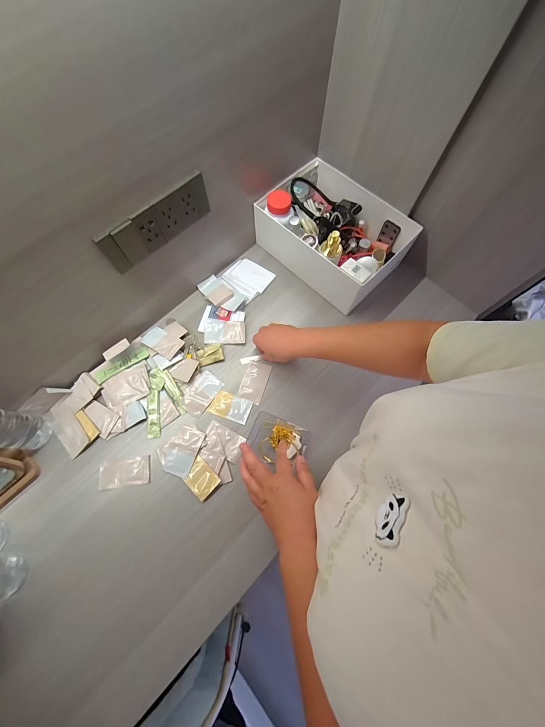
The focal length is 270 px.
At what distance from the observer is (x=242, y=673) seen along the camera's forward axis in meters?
0.979

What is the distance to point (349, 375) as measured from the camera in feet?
1.848

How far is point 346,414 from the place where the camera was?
1.806 feet

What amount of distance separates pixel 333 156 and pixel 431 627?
2.483 ft

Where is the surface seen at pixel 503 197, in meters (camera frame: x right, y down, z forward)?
(0.360, -0.259, 0.428)

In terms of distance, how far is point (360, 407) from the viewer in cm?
55.2

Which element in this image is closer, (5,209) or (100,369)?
(5,209)

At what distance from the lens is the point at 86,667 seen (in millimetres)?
416

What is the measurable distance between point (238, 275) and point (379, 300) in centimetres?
33.6

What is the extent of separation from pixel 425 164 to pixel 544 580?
71.5cm

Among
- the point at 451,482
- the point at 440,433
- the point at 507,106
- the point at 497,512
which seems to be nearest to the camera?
the point at 497,512

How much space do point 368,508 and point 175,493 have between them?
14.29 inches

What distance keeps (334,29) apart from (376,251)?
349 millimetres

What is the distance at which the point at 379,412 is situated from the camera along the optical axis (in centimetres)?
30.8

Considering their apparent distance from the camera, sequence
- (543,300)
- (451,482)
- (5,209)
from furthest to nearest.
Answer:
(543,300) > (5,209) > (451,482)

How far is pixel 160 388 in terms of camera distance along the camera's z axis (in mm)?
550

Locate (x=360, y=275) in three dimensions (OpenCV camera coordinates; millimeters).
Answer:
(167, -168, 520)

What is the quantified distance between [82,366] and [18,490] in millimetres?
237

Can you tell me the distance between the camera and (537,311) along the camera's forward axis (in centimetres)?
73.9

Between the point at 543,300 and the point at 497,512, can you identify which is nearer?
the point at 497,512

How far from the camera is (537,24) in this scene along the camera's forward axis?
0.312m

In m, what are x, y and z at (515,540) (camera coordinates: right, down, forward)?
(0.138, 0.101, 0.156)

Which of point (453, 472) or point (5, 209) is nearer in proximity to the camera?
point (453, 472)
